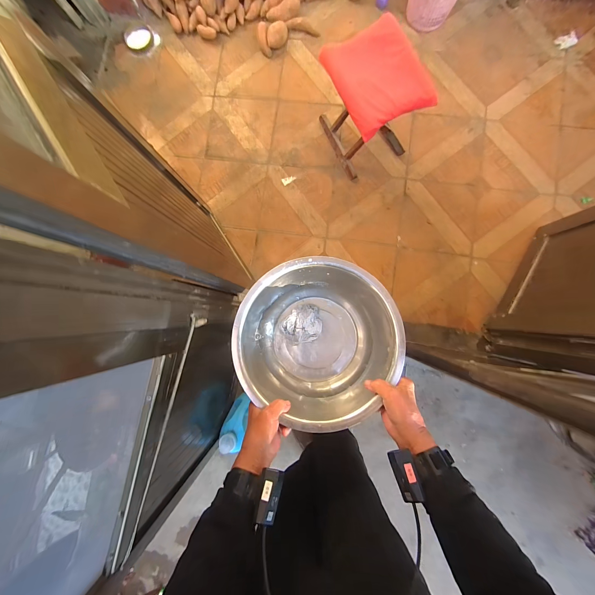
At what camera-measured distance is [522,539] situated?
1031 millimetres

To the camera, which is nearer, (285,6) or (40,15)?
(285,6)

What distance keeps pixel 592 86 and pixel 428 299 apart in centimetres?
108.5

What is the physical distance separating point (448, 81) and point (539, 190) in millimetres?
639

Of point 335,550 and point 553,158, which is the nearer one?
point 335,550

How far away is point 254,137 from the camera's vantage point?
3.766ft

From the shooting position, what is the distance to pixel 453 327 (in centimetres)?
104.6

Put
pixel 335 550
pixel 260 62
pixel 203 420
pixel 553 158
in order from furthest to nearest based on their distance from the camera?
1. pixel 260 62
2. pixel 553 158
3. pixel 203 420
4. pixel 335 550

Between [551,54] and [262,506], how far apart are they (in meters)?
1.885

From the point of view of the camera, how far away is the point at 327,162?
1107mm

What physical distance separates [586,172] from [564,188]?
0.100 metres

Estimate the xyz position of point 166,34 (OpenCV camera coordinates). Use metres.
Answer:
(-0.641, -1.285, 1.226)

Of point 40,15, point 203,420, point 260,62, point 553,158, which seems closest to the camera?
point 203,420

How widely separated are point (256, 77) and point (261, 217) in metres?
0.663

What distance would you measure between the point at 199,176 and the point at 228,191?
0.157 m

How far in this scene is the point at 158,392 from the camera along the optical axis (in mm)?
462

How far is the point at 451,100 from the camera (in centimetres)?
109.9

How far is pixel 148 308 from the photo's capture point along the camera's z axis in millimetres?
762

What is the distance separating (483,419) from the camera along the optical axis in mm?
1118

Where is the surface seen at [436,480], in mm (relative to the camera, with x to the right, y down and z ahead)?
(214, 283, 387)

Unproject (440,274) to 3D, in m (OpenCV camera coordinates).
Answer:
(0.596, -0.096, 1.045)

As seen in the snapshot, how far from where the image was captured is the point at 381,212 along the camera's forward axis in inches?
42.60

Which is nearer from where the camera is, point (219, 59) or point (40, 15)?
point (219, 59)
